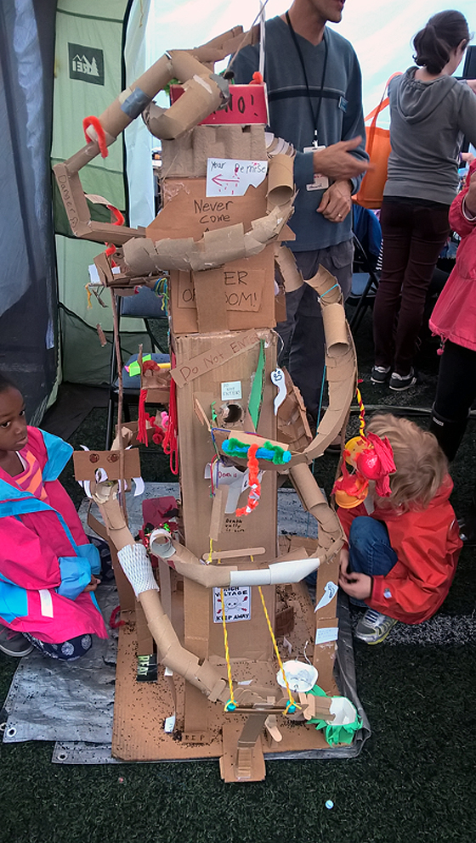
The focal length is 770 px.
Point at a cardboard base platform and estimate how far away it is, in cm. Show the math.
Position in the image: (161, 705)
Edge pixels: (113, 727), (331, 677)
Size in the image = √((331 - 113)² + (727 - 677)²) = 224 px
True size ≈ 56.9 cm
Distance = focal length × true size / size in the image = 770 × 56.9 / 224 = 195.6 cm
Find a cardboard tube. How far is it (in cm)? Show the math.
Position in the image: (205, 247)
Edge pixels: (127, 264), (285, 223)
Size in the image = √((285 - 127)² + (264 - 223)²) = 163 px
True size ≈ 31.4 cm
Distance = focal length × true size / size in the image = 770 × 31.4 / 163 = 148.3 cm
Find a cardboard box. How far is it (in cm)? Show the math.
Position in the image: (201, 498)
Edge pixels: (219, 335), (232, 656)
Size in the image = √((232 - 219)² + (656 - 335)²) = 321 px
True size ≈ 73.4 cm
Distance = focal length × true size / size in the image = 770 × 73.4 / 321 = 176.1 cm
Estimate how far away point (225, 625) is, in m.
1.90
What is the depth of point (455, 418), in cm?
252.0
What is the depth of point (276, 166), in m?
1.49
